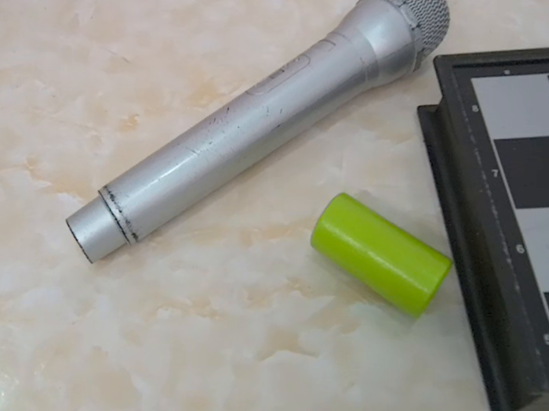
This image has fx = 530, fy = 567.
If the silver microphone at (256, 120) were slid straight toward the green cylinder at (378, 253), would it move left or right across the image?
right
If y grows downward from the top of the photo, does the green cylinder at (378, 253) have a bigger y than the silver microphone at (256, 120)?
yes
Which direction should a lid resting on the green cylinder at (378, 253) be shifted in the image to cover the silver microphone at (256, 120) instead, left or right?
left
